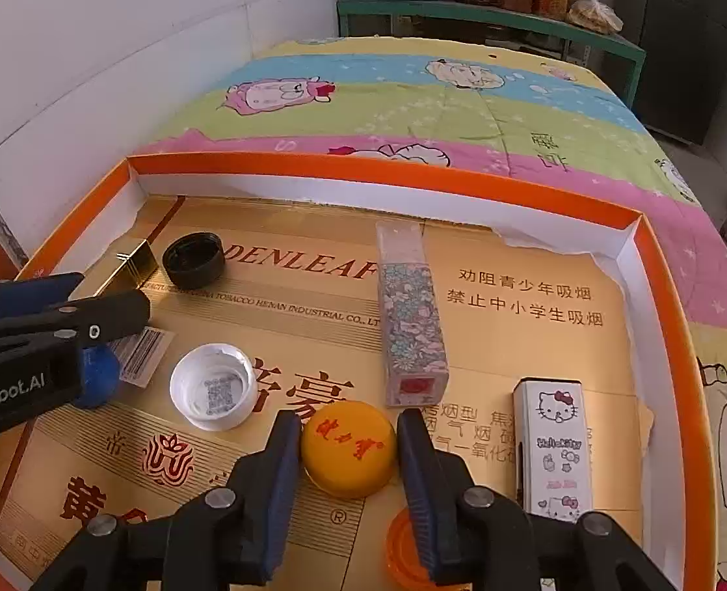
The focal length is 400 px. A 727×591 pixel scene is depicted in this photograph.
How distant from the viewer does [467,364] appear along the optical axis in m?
0.146

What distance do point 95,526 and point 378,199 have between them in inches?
7.19

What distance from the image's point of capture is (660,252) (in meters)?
0.144

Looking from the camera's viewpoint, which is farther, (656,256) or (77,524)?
(656,256)

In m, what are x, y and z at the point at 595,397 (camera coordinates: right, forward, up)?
(0.091, 0.134, -0.039)

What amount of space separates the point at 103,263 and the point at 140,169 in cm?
8.3

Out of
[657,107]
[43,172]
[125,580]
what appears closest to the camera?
[125,580]

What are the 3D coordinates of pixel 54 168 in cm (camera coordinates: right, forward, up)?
(-24.4, 23.5, 10.5)

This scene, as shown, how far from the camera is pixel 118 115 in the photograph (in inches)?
11.51

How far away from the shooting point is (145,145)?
0.298 metres

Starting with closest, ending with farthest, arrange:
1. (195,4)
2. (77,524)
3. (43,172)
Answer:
(77,524), (43,172), (195,4)

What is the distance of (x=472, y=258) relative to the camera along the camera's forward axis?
0.184 m

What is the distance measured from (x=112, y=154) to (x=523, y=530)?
1.285 ft

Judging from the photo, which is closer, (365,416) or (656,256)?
(365,416)

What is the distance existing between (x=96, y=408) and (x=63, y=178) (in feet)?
0.746

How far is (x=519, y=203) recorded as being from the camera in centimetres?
18.2

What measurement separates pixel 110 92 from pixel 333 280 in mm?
296

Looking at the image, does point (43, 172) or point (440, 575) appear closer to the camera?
point (440, 575)

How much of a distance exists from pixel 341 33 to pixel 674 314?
3.455 feet

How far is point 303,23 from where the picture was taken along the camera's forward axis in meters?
0.659

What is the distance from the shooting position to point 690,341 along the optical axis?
11.3cm

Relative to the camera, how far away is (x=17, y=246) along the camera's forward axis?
213 millimetres

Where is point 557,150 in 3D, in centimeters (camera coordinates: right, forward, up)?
(15.0, 26.9, 11.4)
